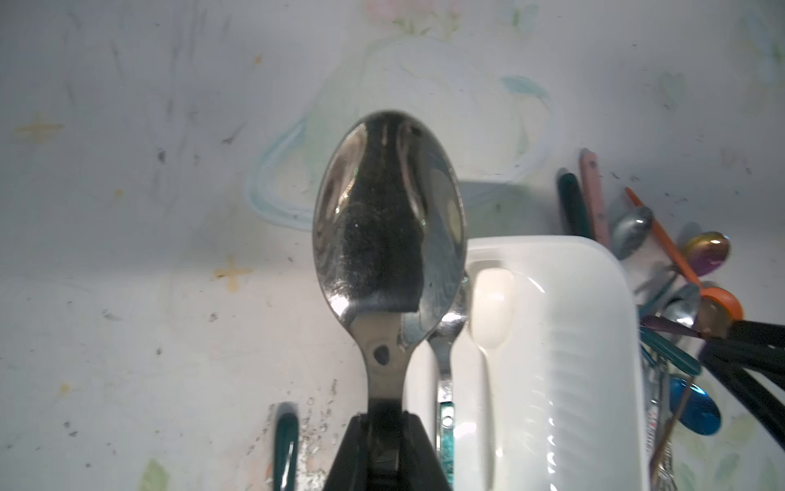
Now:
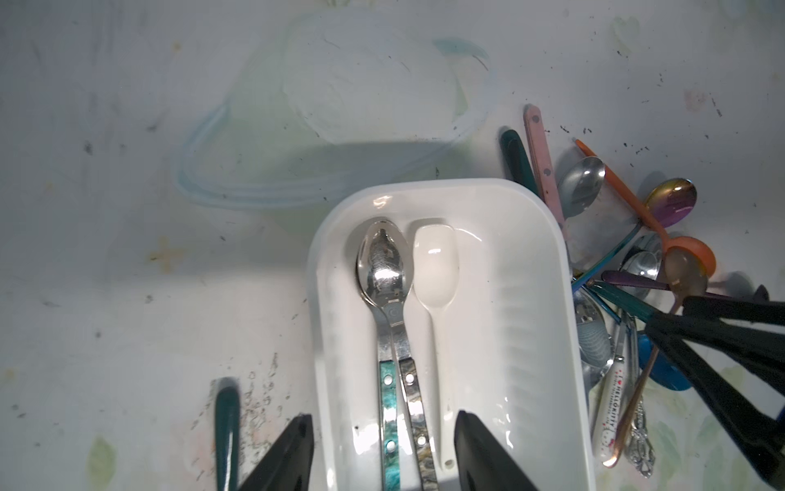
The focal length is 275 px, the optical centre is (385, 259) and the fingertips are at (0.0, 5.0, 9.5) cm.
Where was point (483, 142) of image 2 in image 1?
[542, 181]
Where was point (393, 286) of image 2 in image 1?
[454, 328]
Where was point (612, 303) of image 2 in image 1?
[648, 346]
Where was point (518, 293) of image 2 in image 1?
[574, 339]
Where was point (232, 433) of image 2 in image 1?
[290, 460]
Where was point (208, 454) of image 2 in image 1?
[262, 480]
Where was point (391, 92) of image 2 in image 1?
[461, 125]
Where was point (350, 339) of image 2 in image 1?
[414, 376]
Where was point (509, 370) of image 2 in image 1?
[558, 413]
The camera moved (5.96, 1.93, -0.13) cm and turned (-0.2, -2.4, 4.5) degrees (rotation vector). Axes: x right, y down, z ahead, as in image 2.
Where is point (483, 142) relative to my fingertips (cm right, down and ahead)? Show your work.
In image 1: (542, 181)
Lens distortion: small
Corrected for the turn = (542, 181) rotated by (0.2, 2.4, -4.5) degrees = (551, 165)
Shift in x = 551 - 483 = 68 px
Pixels from centre = 551 - 385 = 166 px
Depth = (focal length * move right - pixels from centre * move ahead) / shift = (275 * 5.96 - 166 * (-0.13)) / 68 = (1639 - (-21.58)) / 68 = 1660.58 / 68 = 24.4 cm
Right of the camera: about 8.8 cm
Down from the camera: about -9.7 cm
From the fingertips = (right, down, depth) - fingertips = (8.8, -9.7, 24.4) - (0.0, 5.0, 9.5) = (8.8, -14.7, 14.9) cm
Would the fingertips close on that exact spot? no
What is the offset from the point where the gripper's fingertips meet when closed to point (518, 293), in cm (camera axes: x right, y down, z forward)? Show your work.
In image 1: (574, 339)
Lens distortion: small
Corrected for the turn = (574, 339) rotated by (0.2, 2.4, -4.5) degrees = (597, 324)
Shift in x = 597 - 518 = 79 px
Pixels from centre = 597 - 385 = 212 px
Depth = (focal length * move right - pixels from centre * move ahead) / shift = (275 * 5.96 - 212 * (-0.13)) / 79 = (1639 - (-27.56)) / 79 = 1666.56 / 79 = 21.1 cm
Right of the camera: about 10.2 cm
Down from the camera: about 2.4 cm
From the fingertips = (right, down, depth) - fingertips = (10.2, 2.4, 21.1) - (0.0, 5.0, 9.5) = (10.2, -2.6, 11.6) cm
Would the fingertips close on that exact spot? no
